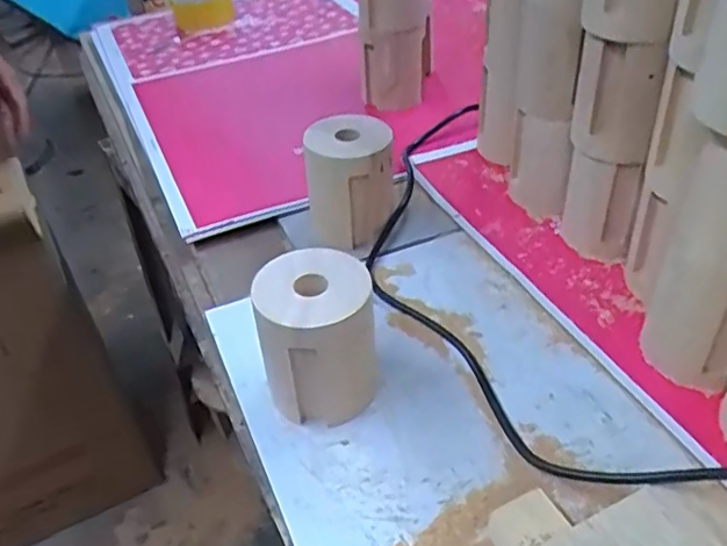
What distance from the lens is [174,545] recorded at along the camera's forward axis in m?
1.171

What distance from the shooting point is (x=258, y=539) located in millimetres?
1144

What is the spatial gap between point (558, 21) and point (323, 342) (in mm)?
337

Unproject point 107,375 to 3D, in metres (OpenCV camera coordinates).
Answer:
(-0.417, 0.167, 1.091)

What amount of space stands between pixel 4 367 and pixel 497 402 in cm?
80.5

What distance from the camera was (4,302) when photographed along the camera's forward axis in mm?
906

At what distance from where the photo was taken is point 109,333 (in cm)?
164.9

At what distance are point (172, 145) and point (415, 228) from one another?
0.620 meters

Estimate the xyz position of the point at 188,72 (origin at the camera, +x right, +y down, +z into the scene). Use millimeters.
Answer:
(-285, -327, 1092)

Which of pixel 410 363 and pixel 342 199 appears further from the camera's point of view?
pixel 342 199

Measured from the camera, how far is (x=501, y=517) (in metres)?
0.392

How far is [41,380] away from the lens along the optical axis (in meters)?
1.037

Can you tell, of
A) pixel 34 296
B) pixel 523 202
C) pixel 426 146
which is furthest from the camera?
pixel 34 296

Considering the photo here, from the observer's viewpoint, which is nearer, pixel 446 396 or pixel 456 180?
pixel 446 396

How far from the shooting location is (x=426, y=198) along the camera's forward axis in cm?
68.5

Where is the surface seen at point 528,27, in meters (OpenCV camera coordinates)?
(0.144, -0.214, 0.582)

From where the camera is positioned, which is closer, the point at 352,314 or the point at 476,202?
the point at 352,314

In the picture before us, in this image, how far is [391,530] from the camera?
0.413 metres

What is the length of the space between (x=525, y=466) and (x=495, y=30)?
1.388 ft

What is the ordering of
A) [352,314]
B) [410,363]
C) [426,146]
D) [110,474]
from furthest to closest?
[110,474], [426,146], [410,363], [352,314]

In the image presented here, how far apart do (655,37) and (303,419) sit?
1.204 ft

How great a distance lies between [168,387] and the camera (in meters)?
1.363

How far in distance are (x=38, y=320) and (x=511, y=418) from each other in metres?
0.752
